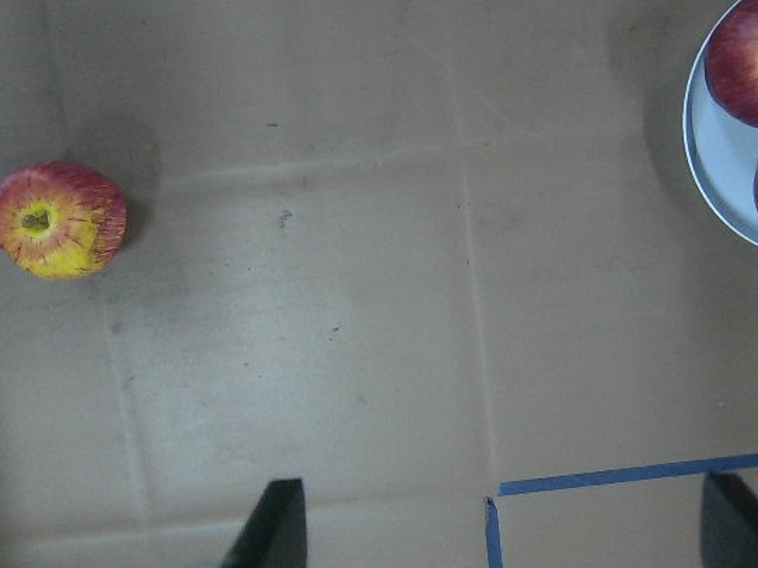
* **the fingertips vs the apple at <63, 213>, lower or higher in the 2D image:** lower
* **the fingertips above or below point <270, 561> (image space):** above
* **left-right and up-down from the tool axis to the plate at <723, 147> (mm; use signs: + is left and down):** -162, -102
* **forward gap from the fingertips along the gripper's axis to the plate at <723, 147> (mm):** 273
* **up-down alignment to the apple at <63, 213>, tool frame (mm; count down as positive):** -61
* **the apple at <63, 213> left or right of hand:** left
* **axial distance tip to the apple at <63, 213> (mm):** 210
